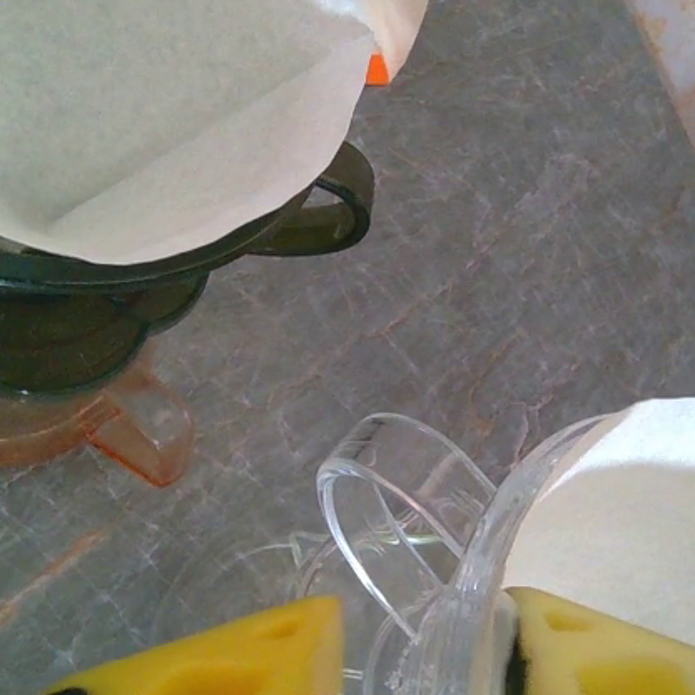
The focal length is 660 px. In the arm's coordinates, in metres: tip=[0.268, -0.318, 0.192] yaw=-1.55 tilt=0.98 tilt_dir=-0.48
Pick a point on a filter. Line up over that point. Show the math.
Filter: pixel (672, 530)
Going straight down, the gripper lands at: (138, 629)
Error right in the image ≈ 0.066 m
Error up in the image ≈ 0.018 m
Image right, in the arm's axes = (cos(yaw), sin(yaw)) = (cos(-1.55), sin(-1.55)) = (0.021, -1.000)
Image up, in the arm's axes = (-sin(yaw), cos(yaw)) = (1.000, 0.021)
Move = error right × image right + error up × image up = 0.066 × (0.021, -1.000) + 0.018 × (1.000, 0.021) = (0.019, -0.066) m
New position = tip + move = (0.268, -0.318) + (0.019, -0.066) = (0.287, -0.384) m
Length of the move = √(0.019² + (-0.066)²) = 0.069 m
Lined up before the move (within 0.02 m)? 0.069 ≥ 0.02, so no
